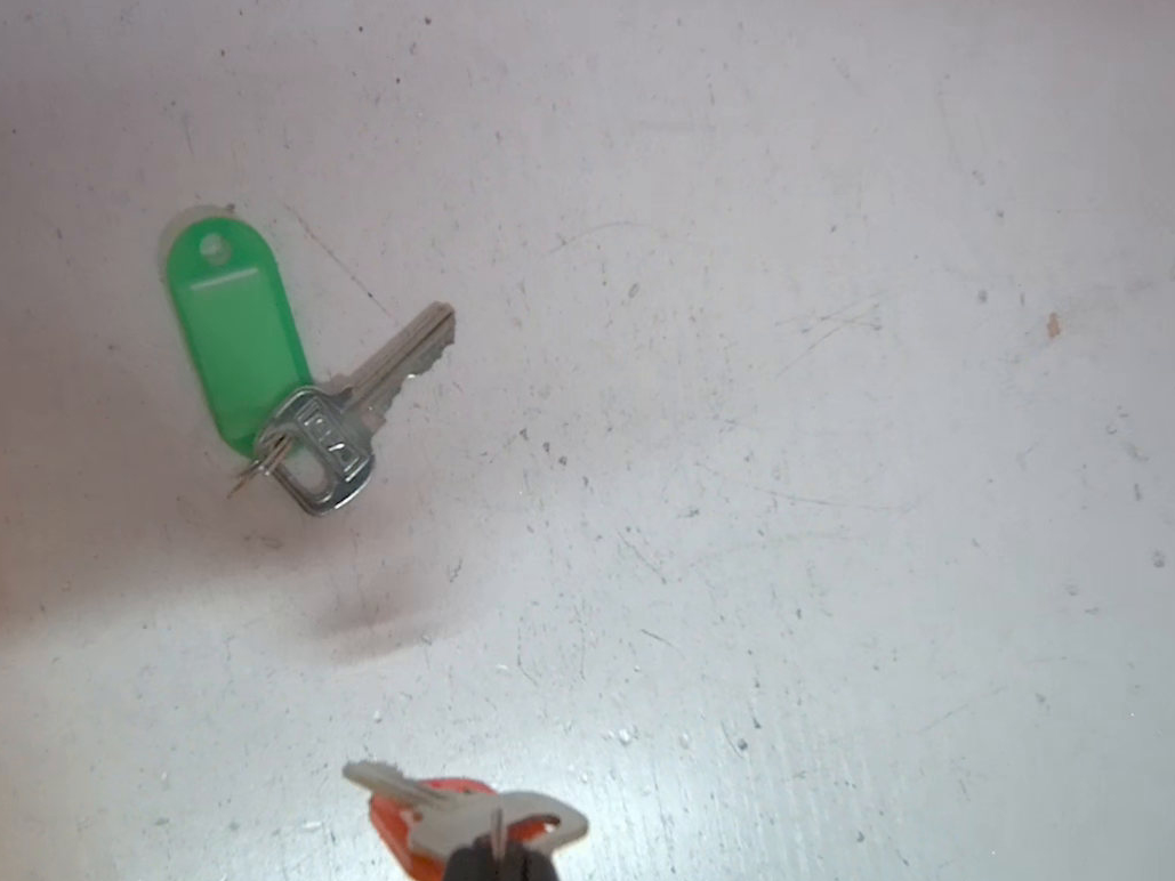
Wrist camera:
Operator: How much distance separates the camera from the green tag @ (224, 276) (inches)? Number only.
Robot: 6.3
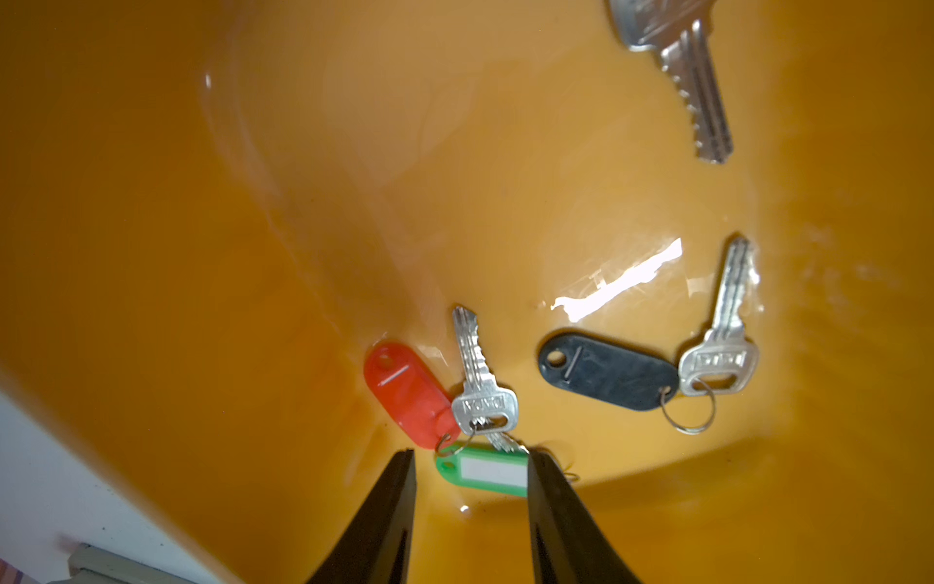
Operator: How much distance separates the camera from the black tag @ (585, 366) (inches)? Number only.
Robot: 4.4
